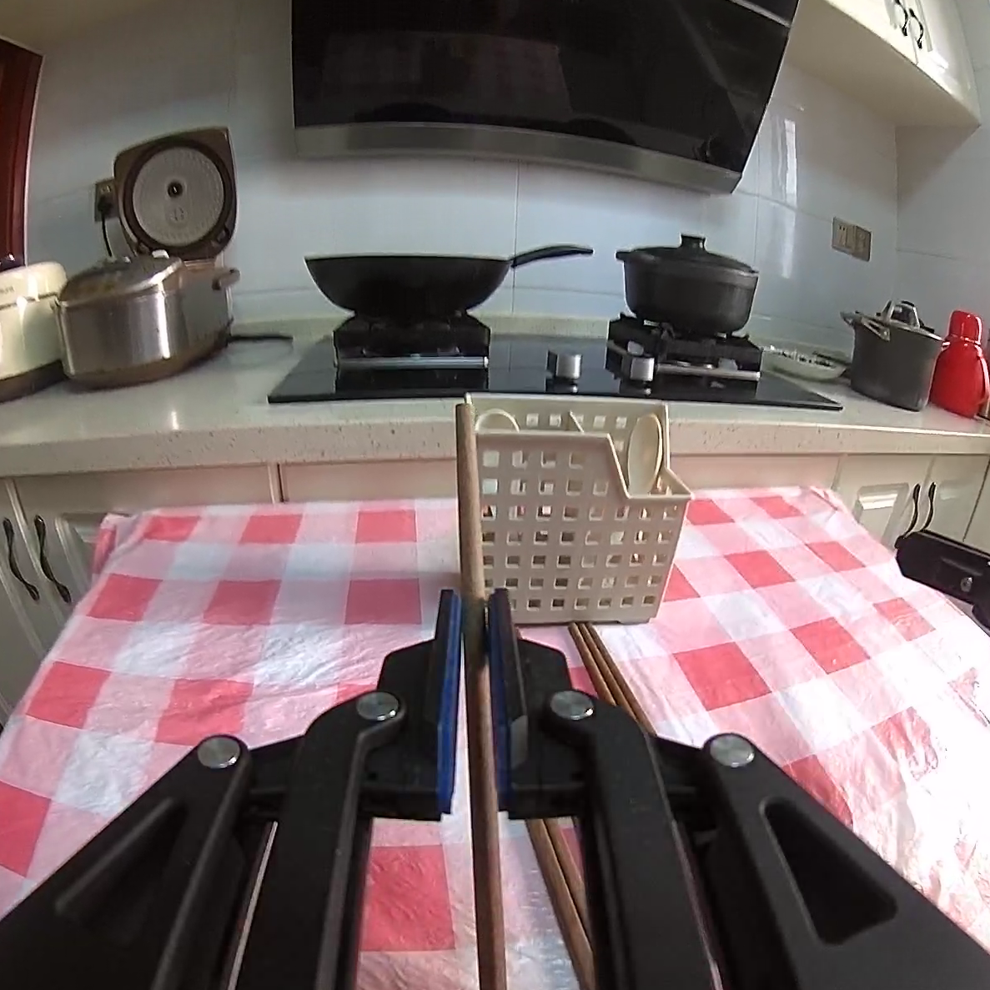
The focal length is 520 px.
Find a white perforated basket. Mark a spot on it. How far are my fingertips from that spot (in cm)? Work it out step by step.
Where the fingertips would meet: at (474, 615), depth ≈ 13.1 cm
White perforated basket: at (578, 550), depth ≈ 33.3 cm
Forward = object depth - fingertip depth = 33.3 - 13.1 = 20.2 cm
Right of the fingertips ≈ 6.8 cm
Down from the fingertips ≈ 1.1 cm
Distance = sqrt(forward^2 + right^2 + down^2) = sqrt(20.2^2 + 6.8^2 + 1.1^2) = 21.3 cm
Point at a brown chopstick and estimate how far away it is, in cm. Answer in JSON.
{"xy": [469, 507], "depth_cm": 16.6}
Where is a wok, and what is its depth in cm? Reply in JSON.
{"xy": [411, 278], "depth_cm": 62.8}
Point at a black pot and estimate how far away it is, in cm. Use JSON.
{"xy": [686, 282], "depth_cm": 69.7}
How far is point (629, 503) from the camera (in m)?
0.318
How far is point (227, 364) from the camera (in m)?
0.751
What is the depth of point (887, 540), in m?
0.722
